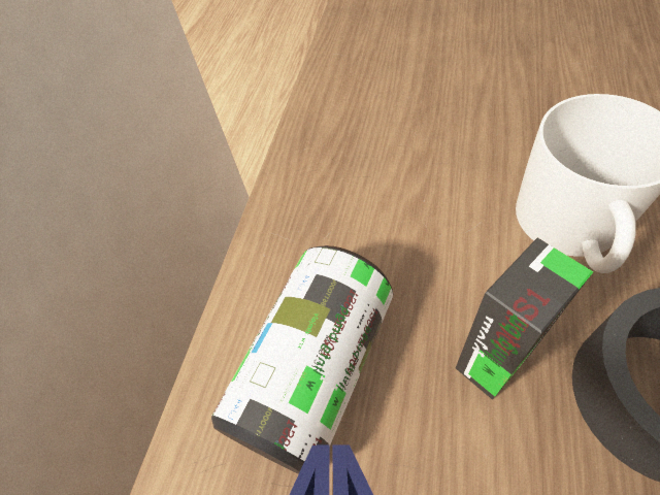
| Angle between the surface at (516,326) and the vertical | 0° |
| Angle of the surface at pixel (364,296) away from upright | 47° |
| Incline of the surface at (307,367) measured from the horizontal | 21° |
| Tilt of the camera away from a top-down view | 34° |
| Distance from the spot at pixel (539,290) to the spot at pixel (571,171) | 10.9 centimetres |
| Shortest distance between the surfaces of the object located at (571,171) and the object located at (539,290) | 6.0 centimetres |
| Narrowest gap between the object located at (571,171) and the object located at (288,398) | 12.0 centimetres |
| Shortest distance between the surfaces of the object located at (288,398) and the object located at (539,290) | 5.0 centimetres |
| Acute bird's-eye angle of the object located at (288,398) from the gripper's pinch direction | 65° |
